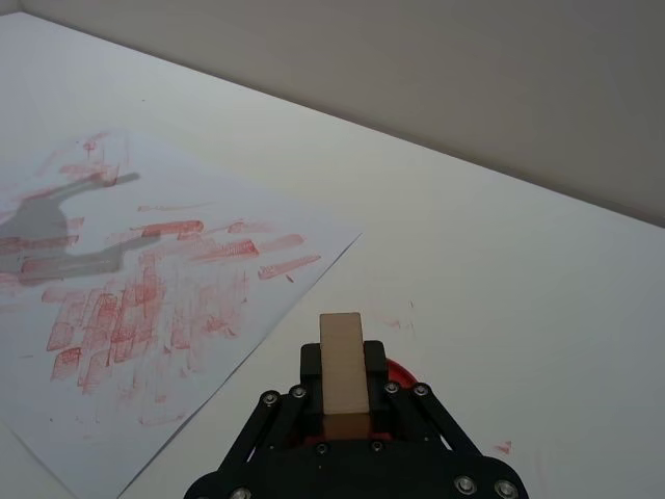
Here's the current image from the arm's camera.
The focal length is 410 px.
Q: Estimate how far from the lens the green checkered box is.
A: green checkered box not found
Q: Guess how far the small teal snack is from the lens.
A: not found
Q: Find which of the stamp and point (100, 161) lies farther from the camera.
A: point (100, 161)
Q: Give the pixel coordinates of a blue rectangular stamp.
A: no blue rectangular stamp in view
